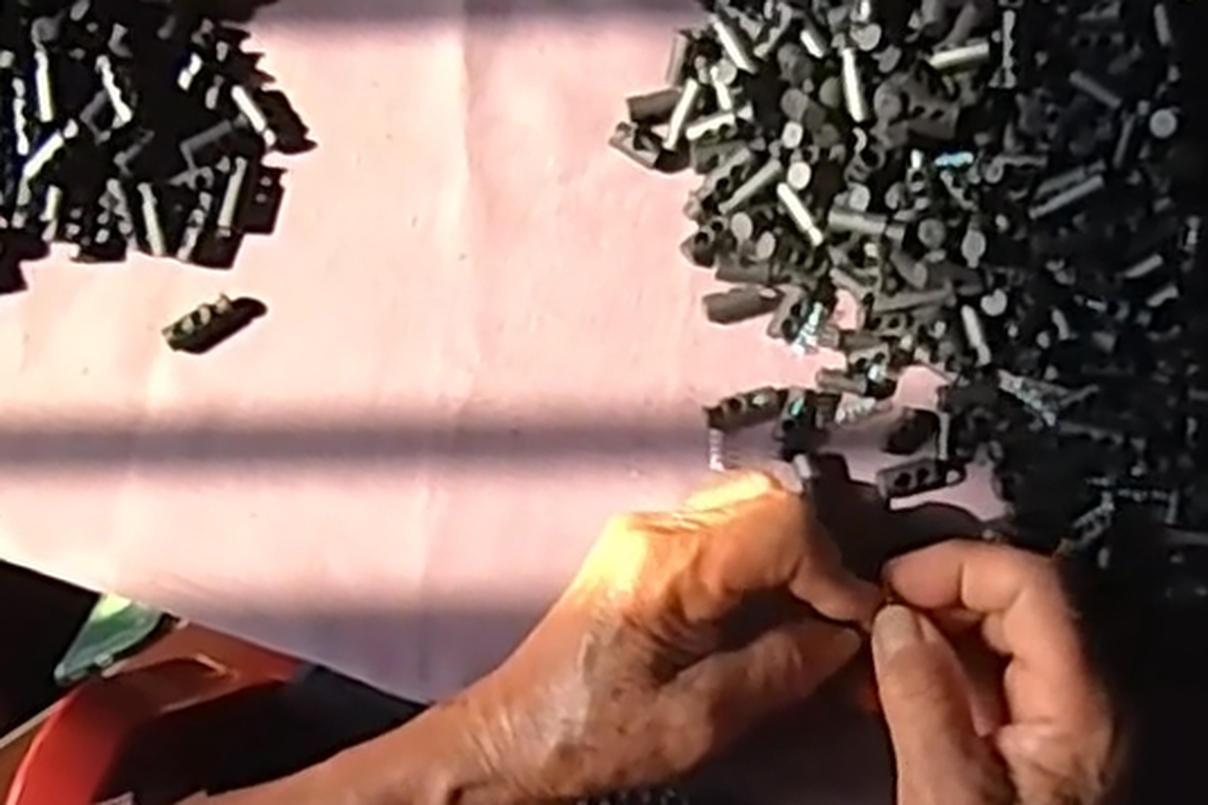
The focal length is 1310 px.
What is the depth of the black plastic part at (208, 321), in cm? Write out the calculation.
Edge pixels: (170, 348), (253, 298)
True size ≈ 3.2 cm
Size in pixels = √((253 - 170)² + (348 - 298)²) = 97 px
Depth = focal length × true size / size in pixels = 1310 × 3.2 / 97 = 43.2 cm
